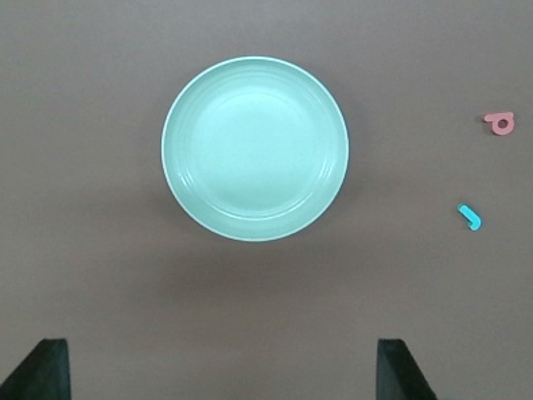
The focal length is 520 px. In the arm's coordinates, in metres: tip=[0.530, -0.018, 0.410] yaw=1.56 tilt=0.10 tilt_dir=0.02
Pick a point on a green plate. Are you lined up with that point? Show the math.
Green plate: pixel (255, 150)
Where the gripper would land: (246, 139)
Offset right in the image ≈ 0.008 m
Offset up in the image ≈ -0.012 m
Image right, in the arm's axes = (cos(yaw), sin(yaw)) = (cos(1.56), sin(1.56)) = (0.011, 1.000)
Image up, in the arm's axes = (-sin(yaw), cos(yaw)) = (-1.000, 0.011)
Move = offset right × image right + offset up × image up = 0.008 × (0.011, 1.000) + (-0.012) × (-1.000, 0.011) = (0.012, 0.008) m
New position = tip + move = (0.530, -0.018) + (0.012, 0.008) = (0.542, -0.010) m
Distance to move = √(0.012² + 0.008²) = 0.014 m
Lined up (within 0.02 m)? 0.014 < 0.02, so yes
